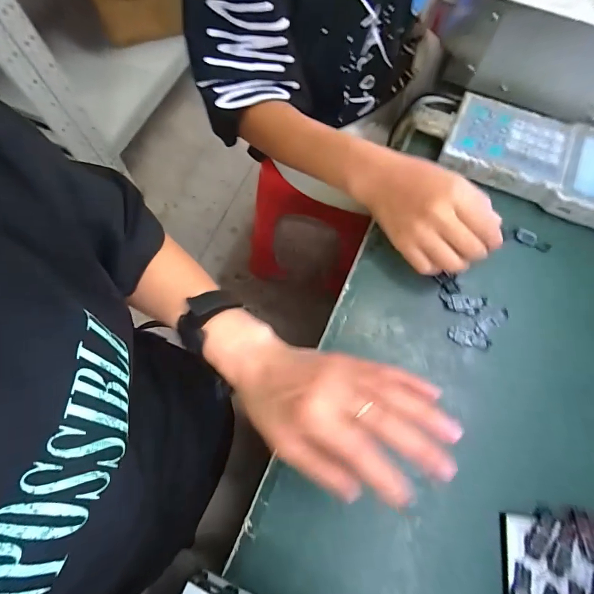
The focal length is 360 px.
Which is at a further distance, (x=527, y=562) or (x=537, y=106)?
(x=537, y=106)

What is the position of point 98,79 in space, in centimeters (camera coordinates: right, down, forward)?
(-59.7, -65.4, 108.7)

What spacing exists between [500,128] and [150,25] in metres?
1.198

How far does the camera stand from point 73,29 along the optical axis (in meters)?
1.139

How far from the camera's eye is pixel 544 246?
38.4 cm

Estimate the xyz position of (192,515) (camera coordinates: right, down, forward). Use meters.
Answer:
(-0.117, 0.245, 0.406)

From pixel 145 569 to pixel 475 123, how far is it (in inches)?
23.30

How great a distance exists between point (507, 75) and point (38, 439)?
545 mm

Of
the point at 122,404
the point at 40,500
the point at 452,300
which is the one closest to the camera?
the point at 40,500

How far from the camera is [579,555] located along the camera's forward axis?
0.283 meters

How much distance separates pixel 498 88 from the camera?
42.5 cm

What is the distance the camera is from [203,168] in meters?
1.223

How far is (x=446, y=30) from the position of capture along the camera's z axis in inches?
18.16

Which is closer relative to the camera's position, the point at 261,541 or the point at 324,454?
the point at 324,454

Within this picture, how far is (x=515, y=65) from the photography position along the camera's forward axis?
0.399m

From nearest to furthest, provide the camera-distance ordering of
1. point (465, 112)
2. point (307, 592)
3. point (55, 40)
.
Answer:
point (307, 592)
point (465, 112)
point (55, 40)

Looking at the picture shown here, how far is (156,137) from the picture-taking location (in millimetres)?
1244

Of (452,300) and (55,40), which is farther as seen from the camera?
(55,40)

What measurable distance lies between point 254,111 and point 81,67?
0.985 m

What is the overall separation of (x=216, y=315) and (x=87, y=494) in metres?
0.149

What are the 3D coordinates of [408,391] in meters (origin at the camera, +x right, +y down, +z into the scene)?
(0.077, 0.065, 0.248)

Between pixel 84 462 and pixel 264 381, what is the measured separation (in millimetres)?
122

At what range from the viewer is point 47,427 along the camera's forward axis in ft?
0.645
